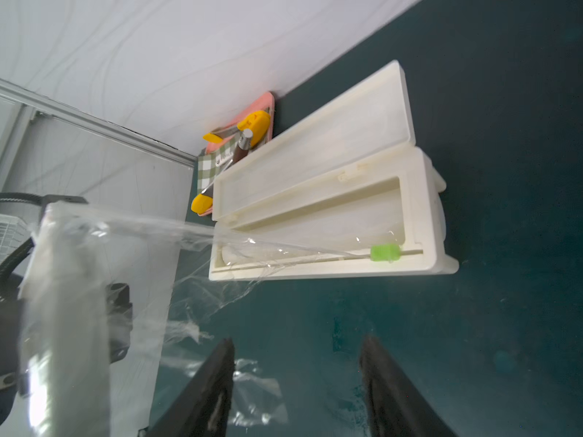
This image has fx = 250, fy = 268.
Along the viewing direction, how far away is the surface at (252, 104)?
About 541 mm
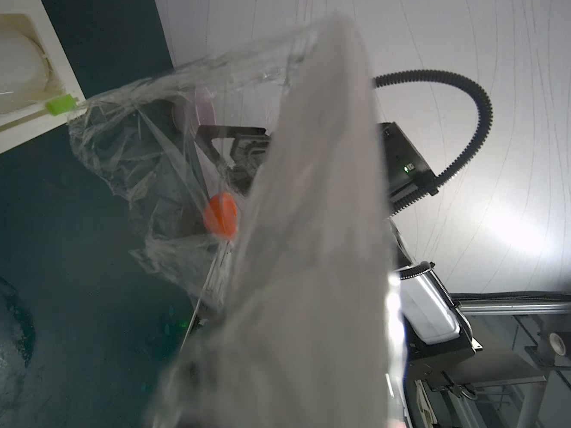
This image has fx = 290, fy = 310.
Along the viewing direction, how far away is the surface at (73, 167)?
About 281 mm
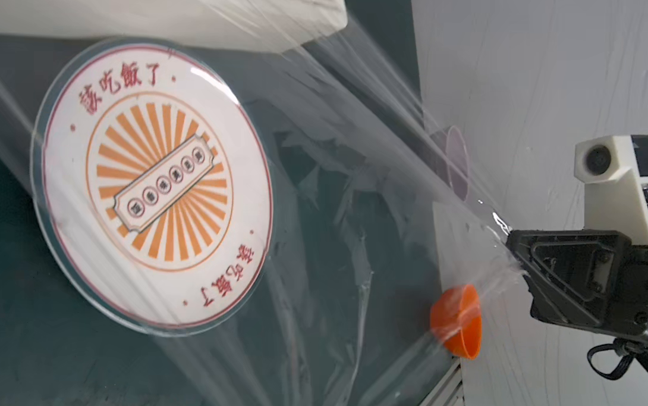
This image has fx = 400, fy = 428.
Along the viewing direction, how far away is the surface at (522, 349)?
About 677 mm
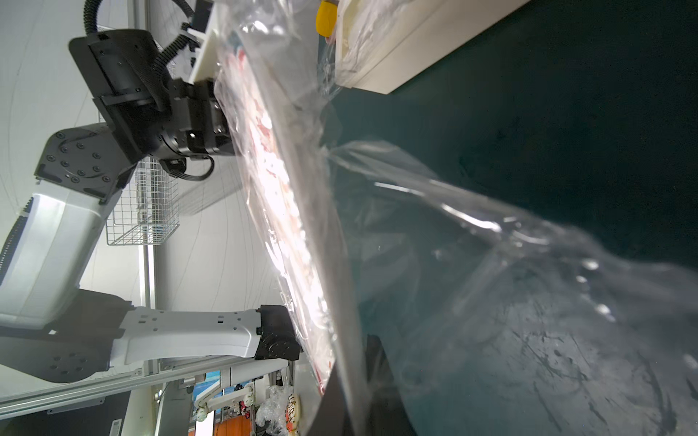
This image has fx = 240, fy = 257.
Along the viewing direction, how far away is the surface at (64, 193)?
About 257 mm
